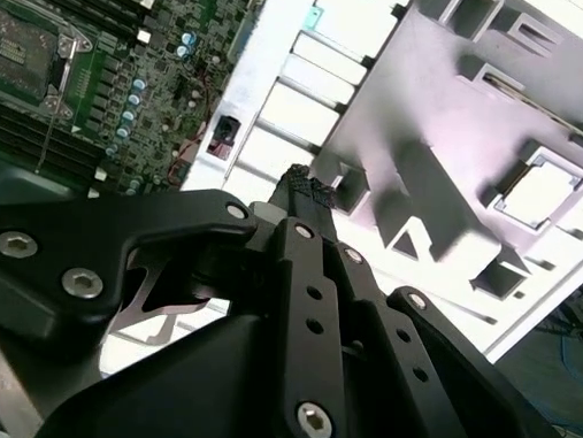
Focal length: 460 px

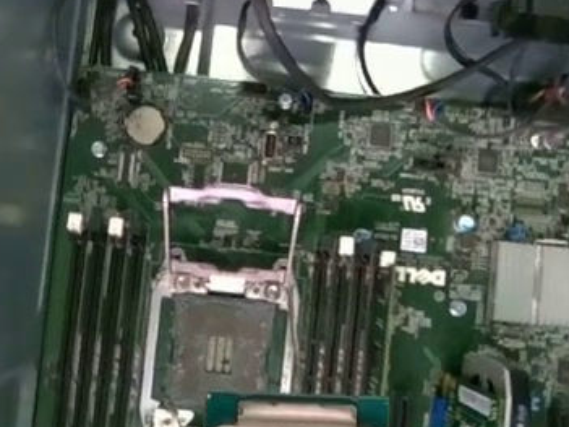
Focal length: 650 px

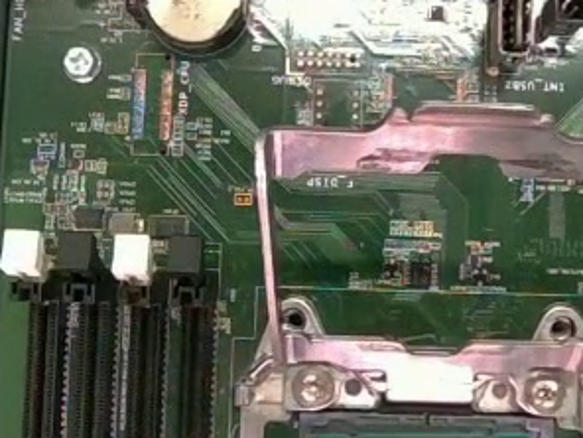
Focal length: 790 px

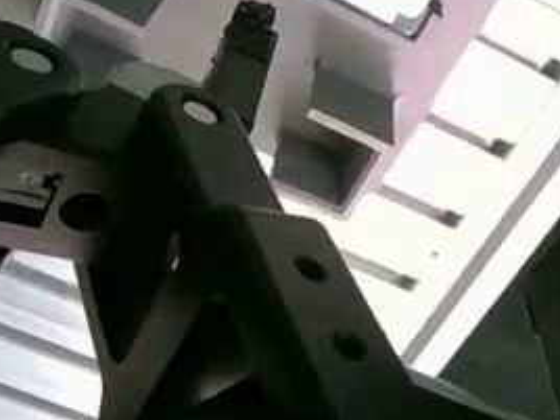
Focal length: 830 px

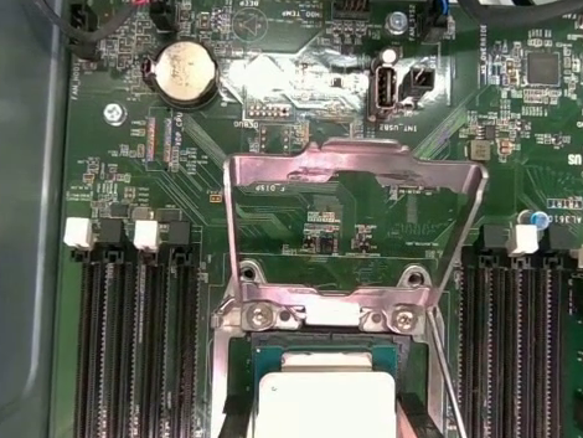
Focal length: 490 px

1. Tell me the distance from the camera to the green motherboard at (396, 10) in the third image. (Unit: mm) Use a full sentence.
The z-distance from the camera to the green motherboard at (396, 10) in the third image is 165 millimetres.
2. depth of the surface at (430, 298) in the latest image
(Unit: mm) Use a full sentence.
The camera depth at the surface at (430, 298) in the latest image is 149 millimetres.
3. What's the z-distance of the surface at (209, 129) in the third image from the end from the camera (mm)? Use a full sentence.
The camera is separated from the surface at (209, 129) in the third image from the end by 166 millimetres.
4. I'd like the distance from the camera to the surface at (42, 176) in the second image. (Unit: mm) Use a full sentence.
The depth of the surface at (42, 176) in the second image is 303 millimetres.
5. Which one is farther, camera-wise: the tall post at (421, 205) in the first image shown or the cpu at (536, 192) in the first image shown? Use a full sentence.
Looking at the tall post at (421, 205) in the first image shown and the cpu at (536, 192) in the first image shown, the one further back is the cpu.
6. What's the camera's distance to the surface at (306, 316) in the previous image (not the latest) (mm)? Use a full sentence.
The surface at (306, 316) in the previous image (not the latest) lies at roughly 79 millimetres from the camera.
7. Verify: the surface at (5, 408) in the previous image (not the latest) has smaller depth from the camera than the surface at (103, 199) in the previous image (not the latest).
no
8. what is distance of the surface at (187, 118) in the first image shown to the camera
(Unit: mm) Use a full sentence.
The surface at (187, 118) in the first image shown lies at roughly 347 millimetres from the camera.
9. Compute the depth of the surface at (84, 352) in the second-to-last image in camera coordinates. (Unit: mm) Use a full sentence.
The estimated depth of the surface at (84, 352) in the second-to-last image from the camera is 424 millimetres.
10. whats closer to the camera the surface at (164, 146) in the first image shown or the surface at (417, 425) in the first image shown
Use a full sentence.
Comparing the surface at (164, 146) in the first image shown and the surface at (417, 425) in the first image shown, the smaller distance from the camera belongs to the surface at (417, 425) in the first image shown.
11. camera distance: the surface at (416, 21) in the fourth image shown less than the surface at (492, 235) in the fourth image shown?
yes
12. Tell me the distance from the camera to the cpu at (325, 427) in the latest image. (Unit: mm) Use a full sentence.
By my estimate, the cpu at (325, 427) in the latest image is 144 millimetres from the camera.
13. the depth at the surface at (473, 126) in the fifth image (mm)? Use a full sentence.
Looking through the camera, the surface at (473, 126) in the fifth image is about 167 millimetres away.
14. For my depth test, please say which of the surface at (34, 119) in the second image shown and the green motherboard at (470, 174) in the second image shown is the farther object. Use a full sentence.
Between the green motherboard at (470, 174) in the second image shown and the surface at (34, 119) in the second image shown, the one that lies farther from the camera is the green motherboard at (470, 174) in the second image shown.
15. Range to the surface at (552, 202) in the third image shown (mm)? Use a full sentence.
The depth of the surface at (552, 202) in the third image shown is 160 millimetres.
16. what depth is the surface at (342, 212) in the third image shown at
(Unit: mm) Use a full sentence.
The image puts the surface at (342, 212) in the third image shown at a depth of 163 millimetres.
